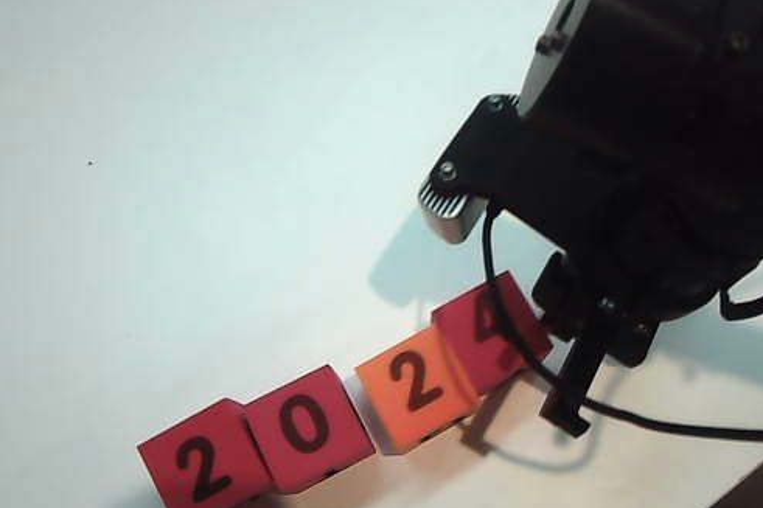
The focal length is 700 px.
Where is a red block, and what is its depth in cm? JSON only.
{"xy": [310, 434], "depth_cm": 37.0}
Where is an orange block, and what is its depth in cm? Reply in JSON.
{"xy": [420, 390], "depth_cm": 37.7}
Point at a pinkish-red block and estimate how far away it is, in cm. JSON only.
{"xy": [468, 323], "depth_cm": 38.6}
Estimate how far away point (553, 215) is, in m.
0.30
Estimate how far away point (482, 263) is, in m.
0.45
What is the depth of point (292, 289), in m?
0.44
